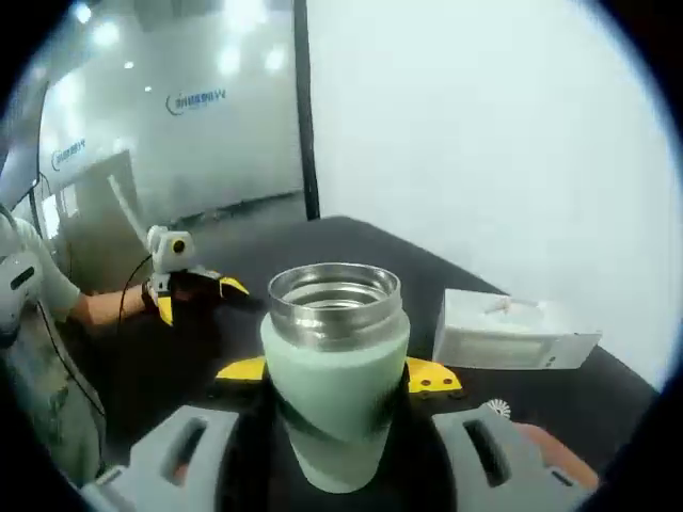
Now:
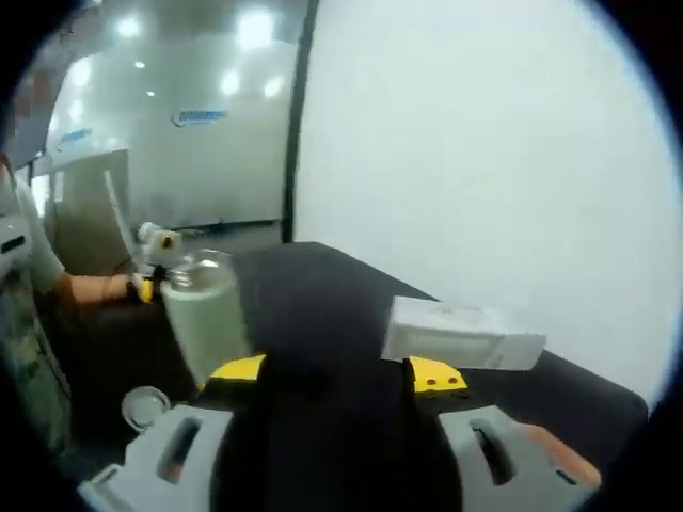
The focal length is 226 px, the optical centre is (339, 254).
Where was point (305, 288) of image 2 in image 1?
hidden
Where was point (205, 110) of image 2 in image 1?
[201, 93]
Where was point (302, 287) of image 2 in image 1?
hidden
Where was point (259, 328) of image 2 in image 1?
hidden
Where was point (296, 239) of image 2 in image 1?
[322, 214]
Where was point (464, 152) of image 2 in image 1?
[504, 111]
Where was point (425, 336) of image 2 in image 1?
[478, 341]
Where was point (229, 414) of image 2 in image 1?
on the gripper
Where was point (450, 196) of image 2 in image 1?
[493, 162]
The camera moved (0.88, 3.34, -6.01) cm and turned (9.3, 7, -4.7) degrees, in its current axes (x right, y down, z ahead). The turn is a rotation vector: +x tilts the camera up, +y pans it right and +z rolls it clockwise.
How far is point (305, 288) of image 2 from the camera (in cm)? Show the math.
In image 1: hidden, so can't triangulate
Estimated depth ~ 47.7 cm
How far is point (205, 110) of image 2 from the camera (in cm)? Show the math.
In image 1: (201, 93)
Lens distortion: too large to triangulate
Estimated depth ~ 64.9 cm
